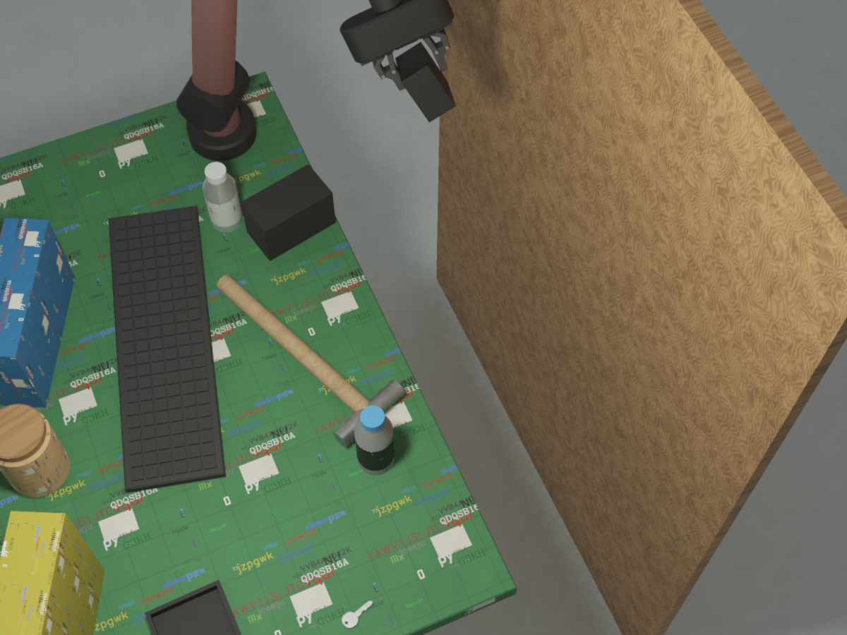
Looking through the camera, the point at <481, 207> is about 2.24 metres away.
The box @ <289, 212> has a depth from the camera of 1.74 metres.
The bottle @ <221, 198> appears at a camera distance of 1.75 metres.
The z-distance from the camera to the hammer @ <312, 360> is 1.68 metres.
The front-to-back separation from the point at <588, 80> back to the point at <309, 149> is 1.38 metres.
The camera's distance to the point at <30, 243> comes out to 1.63 metres.
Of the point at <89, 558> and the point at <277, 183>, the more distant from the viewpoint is the point at <277, 183>.
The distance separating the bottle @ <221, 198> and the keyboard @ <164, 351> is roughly 0.23 metres.
